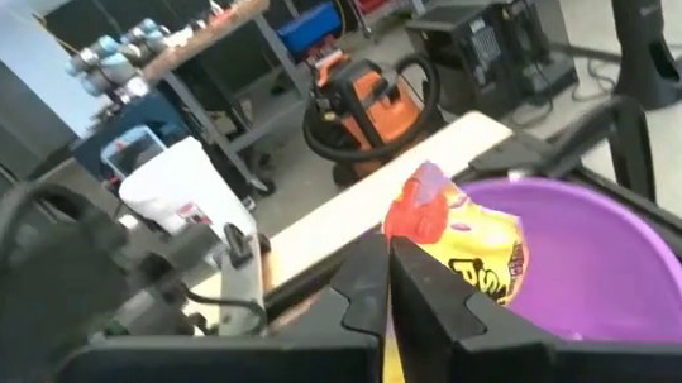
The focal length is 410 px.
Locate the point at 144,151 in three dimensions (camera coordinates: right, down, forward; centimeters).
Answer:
(-105.6, -21.9, 222.9)

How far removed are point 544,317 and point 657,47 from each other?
1.647 meters

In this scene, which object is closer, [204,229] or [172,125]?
[204,229]

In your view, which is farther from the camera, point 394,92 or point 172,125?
point 172,125

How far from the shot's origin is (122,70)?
212.8 cm

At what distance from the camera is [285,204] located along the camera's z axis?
2.393 m

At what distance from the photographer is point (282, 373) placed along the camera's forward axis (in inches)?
1.42

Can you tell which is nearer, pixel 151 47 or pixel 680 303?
pixel 680 303

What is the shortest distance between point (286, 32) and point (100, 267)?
3.509 m

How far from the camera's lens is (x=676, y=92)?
1457mm

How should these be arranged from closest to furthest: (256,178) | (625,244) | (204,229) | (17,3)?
(625,244) < (204,229) < (256,178) < (17,3)

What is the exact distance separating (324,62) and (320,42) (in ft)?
5.695

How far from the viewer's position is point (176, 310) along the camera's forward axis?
0.210m

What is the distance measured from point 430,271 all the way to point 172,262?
0.547 feet

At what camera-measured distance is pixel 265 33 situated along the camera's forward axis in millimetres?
2189

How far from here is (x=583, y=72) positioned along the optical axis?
1858 mm

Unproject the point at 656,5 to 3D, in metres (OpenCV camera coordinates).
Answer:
(1.050, -0.620, 1.314)

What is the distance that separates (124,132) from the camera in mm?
2236

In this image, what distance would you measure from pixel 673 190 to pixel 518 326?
1516mm

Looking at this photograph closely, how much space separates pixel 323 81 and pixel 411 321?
1.860m

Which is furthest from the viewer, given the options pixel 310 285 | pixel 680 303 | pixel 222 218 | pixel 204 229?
pixel 222 218

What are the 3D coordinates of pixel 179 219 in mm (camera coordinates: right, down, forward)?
(-799, 136, 2052)

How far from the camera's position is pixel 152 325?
202 millimetres
